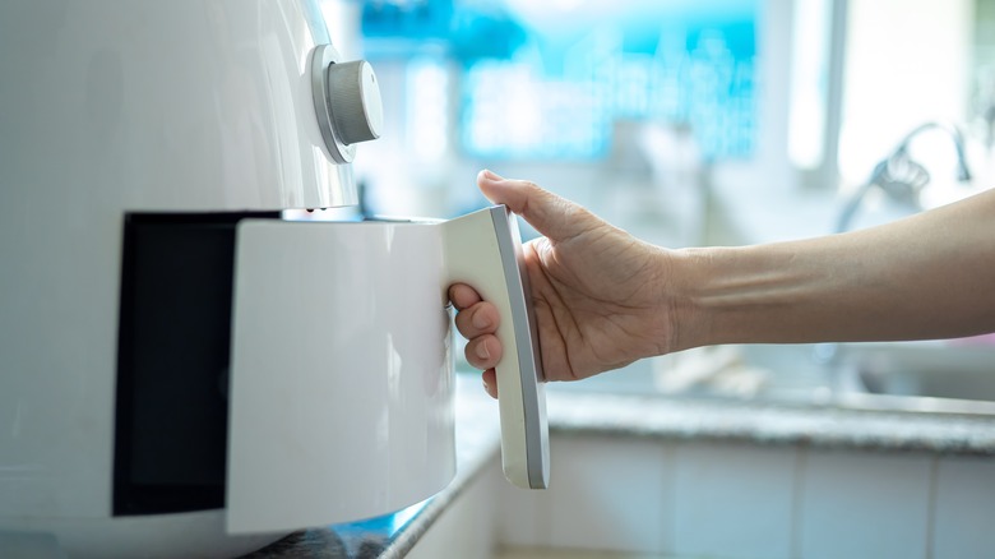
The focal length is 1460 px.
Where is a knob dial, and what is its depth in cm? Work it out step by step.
Pixel: (345, 102)
Opposite edges: (331, 45), (351, 161)
Span in the image = √((351 − 331)² + (161 − 45)²) = 118 px
Actual span ≈ 5.8 cm
Distance from the camera = focal length × actual span / span in the image = 1460 × 5.8 / 118 = 71.8 cm
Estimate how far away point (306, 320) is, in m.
0.671
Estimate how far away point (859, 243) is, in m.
0.882
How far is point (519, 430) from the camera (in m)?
0.756
